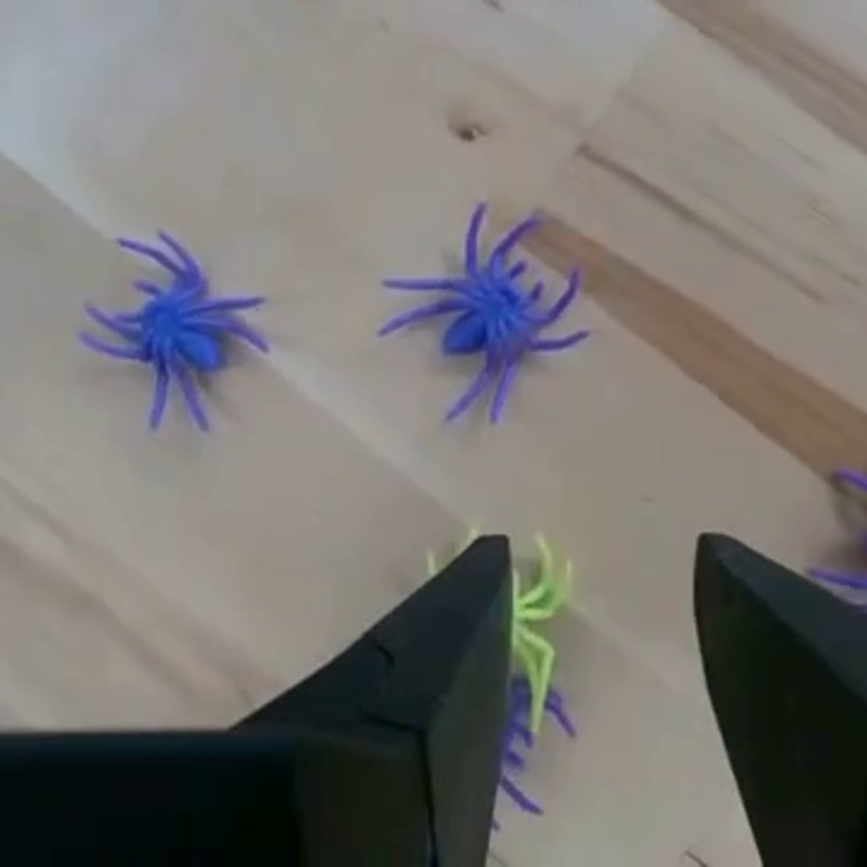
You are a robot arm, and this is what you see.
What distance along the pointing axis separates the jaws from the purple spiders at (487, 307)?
34 millimeters

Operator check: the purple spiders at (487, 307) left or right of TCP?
left

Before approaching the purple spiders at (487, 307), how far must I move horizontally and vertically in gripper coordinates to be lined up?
left by 19 millimeters and up by 29 millimeters

